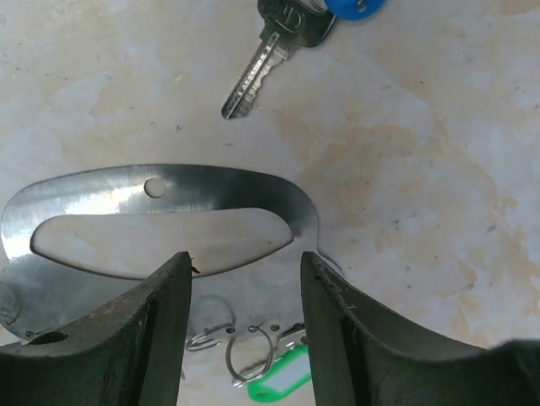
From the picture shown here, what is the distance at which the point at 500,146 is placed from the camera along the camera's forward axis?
0.152 m

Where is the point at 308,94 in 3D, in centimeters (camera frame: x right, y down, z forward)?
(1.3, -3.7, 13.8)

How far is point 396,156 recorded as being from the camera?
0.151 metres

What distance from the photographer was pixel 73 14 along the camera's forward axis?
0.120 metres

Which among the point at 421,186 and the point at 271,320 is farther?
the point at 271,320

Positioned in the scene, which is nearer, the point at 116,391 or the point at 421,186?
the point at 116,391

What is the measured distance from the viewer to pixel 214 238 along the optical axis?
0.527ft

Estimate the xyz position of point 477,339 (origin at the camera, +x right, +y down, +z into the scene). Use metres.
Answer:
(0.102, 0.067, 0.198)

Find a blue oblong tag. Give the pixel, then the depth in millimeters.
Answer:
(358, 3), 124 millimeters

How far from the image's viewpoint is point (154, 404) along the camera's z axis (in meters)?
0.089

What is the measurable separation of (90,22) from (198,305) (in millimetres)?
117

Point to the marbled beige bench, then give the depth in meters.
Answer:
[511,213], 0.166 meters

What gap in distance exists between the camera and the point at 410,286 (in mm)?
180

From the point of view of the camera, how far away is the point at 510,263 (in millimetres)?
178

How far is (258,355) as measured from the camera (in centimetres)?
19.2

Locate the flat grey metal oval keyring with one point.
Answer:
[162, 189]

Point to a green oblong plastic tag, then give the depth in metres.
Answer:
(281, 379), 0.199 metres

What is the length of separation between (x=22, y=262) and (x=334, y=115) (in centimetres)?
13.6

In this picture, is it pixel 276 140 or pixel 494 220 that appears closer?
pixel 276 140

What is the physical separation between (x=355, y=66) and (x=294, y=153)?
36 mm

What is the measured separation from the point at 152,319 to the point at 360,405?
4.6cm
